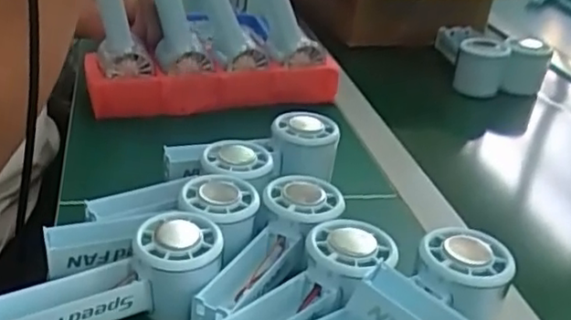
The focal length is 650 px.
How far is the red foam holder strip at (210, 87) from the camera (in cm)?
74.2
